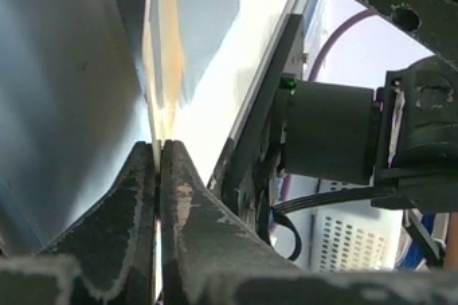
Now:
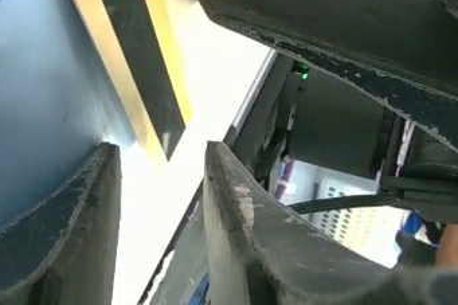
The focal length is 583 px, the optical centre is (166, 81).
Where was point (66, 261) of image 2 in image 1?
on the gripper
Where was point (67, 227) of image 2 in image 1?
on the gripper
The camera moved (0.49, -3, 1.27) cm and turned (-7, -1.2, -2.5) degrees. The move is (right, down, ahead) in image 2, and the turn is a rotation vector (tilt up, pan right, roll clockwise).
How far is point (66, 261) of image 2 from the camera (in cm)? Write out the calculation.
Same point in image 1: it moves with the camera, so can't triangulate
Depth by eye ≈ 7.5 cm
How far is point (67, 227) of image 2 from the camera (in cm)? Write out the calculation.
Same point in image 1: it moves with the camera, so can't triangulate
Depth by eye ≈ 8.8 cm
